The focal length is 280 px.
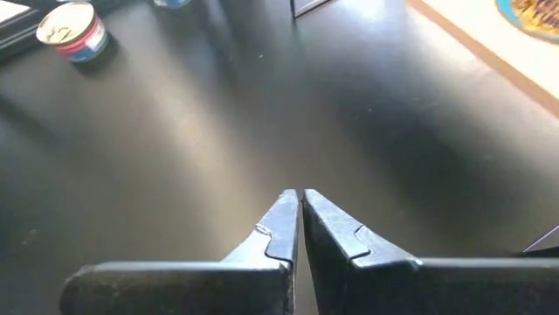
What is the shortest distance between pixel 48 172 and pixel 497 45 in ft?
1.572

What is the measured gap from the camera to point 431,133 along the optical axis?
31.4 centimetres

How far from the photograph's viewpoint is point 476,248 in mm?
259

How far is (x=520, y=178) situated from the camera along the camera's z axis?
11.07 inches

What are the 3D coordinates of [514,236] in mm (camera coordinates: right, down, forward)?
(218, 73, 259)

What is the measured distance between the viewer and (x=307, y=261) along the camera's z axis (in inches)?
10.79

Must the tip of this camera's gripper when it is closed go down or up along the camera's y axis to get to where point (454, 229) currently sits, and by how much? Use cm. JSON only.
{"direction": "down", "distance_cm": 5.0}

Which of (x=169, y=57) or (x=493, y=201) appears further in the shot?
(x=169, y=57)

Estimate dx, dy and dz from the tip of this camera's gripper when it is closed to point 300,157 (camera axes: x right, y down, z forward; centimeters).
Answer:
(1.3, -1.9, 21.4)

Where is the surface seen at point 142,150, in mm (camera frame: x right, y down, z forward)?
(-171, -9, 356)

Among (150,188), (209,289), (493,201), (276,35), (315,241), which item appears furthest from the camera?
(276,35)

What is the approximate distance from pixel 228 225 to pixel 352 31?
1.006 feet

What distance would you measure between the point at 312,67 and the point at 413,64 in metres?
0.128

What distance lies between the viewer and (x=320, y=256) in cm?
8.1

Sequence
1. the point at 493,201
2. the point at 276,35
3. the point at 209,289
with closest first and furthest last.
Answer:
the point at 209,289, the point at 493,201, the point at 276,35

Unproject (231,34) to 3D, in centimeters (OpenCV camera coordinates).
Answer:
(-7.0, -18.3, 42.3)

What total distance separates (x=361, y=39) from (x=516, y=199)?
260 mm

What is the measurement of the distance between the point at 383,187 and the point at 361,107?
0.337 feet

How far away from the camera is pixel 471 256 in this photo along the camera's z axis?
25.7 centimetres

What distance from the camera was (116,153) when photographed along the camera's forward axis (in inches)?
14.12

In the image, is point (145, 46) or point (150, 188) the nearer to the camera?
point (150, 188)

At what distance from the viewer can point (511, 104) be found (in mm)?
316

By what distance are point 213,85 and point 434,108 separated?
279mm

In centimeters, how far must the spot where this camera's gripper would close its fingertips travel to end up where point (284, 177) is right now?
20.6

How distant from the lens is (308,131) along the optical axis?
0.336m

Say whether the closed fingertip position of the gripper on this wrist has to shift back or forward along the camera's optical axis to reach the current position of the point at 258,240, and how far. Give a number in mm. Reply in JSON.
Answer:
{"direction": "back", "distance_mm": 42}

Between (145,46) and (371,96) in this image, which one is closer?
(371,96)
